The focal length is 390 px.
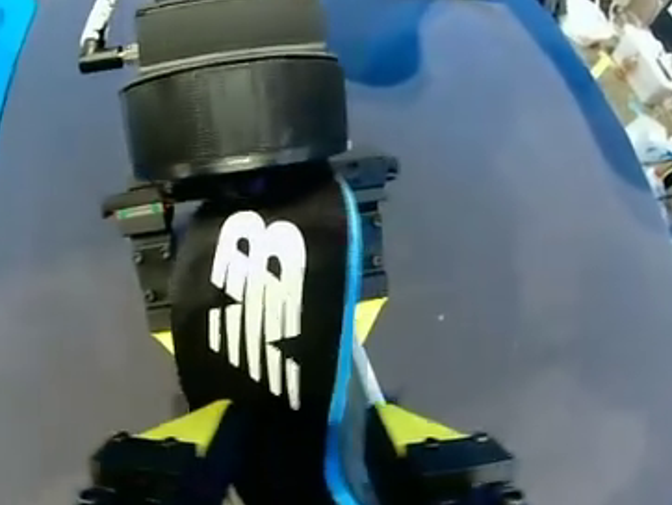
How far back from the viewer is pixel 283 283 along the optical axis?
11.0 cm

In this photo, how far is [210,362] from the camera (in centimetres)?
11.4

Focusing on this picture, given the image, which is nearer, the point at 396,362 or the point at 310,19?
the point at 310,19

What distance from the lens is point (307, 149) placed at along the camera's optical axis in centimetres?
9.4

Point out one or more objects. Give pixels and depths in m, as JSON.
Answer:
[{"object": "black insole", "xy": [257, 310], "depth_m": 0.111}]

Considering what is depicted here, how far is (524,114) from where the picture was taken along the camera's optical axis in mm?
319

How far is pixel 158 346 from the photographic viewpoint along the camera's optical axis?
224 millimetres

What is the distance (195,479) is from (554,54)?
490mm

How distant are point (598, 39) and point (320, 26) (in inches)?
91.02

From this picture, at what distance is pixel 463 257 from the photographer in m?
0.27

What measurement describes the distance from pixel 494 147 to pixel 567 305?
0.458 ft

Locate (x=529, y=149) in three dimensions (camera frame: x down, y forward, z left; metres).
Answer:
(-0.089, 0.306, -0.171)

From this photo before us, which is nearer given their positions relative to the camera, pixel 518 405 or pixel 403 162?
pixel 518 405

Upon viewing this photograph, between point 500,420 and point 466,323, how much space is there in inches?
2.85

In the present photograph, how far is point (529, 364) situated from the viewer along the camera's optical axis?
0.25m

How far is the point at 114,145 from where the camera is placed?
0.26 metres

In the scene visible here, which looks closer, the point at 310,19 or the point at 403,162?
the point at 310,19

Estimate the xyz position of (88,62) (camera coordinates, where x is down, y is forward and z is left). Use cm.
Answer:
(-8.4, 13.2, 10.6)
